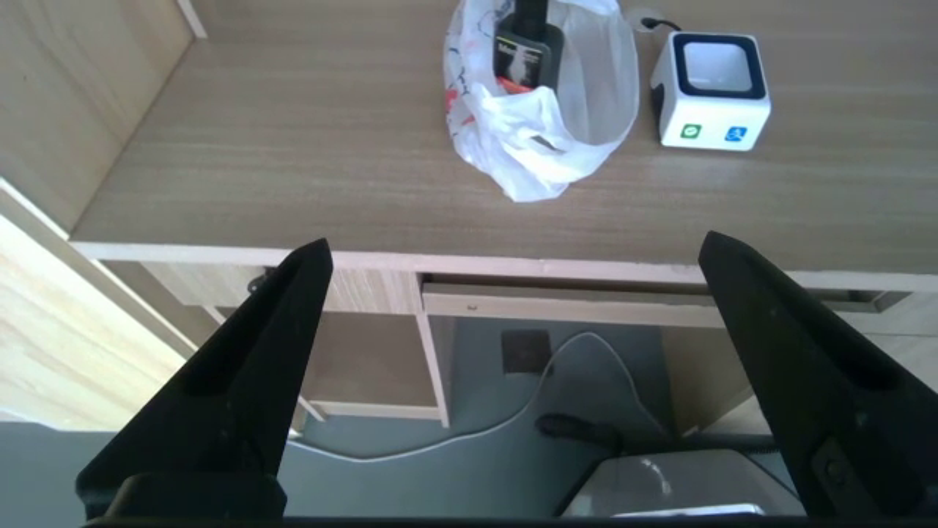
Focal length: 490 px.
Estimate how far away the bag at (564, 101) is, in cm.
50.3
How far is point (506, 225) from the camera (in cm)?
45.5
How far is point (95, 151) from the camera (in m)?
0.471
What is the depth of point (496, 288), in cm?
52.7
